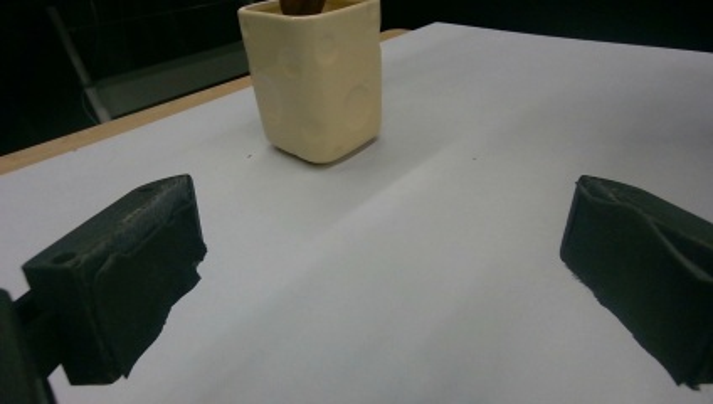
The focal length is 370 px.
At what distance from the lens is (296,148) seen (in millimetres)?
286

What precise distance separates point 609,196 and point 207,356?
168mm

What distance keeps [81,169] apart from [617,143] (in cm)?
45.5

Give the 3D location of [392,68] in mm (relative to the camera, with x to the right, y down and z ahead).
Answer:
(47, -176, 479)

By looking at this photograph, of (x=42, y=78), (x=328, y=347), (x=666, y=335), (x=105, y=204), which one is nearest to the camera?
(x=666, y=335)

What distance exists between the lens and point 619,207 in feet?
0.230

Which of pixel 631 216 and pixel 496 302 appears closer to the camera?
pixel 631 216

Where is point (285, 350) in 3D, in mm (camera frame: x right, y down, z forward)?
(-33, 68, 167)

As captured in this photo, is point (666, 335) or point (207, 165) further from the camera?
point (207, 165)

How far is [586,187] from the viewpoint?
79 mm

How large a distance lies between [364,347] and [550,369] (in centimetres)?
8.0

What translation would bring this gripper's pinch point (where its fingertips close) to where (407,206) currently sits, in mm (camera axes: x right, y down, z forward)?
(25, 1, 137)

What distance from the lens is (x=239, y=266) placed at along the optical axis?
8.28 inches

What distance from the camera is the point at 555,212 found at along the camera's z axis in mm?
235

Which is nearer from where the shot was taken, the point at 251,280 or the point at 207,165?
the point at 251,280

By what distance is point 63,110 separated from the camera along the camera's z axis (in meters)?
1.361

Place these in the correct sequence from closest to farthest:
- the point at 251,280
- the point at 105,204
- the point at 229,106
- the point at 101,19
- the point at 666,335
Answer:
the point at 666,335 → the point at 251,280 → the point at 105,204 → the point at 229,106 → the point at 101,19

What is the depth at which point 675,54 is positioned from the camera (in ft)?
1.496

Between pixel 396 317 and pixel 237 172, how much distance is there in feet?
0.594

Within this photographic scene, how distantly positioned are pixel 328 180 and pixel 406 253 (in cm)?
9.3

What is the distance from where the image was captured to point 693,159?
0.278 meters

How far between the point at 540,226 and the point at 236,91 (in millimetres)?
373

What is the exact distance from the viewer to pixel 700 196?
0.242m

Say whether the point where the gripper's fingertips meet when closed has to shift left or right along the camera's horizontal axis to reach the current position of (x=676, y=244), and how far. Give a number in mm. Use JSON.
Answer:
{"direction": "right", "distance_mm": 44}

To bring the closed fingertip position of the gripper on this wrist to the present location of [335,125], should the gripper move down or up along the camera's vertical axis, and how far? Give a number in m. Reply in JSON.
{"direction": "up", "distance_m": 0.058}

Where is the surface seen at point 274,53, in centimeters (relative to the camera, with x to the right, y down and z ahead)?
(-5.5, -10.1, 24.6)

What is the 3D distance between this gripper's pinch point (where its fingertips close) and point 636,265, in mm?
62
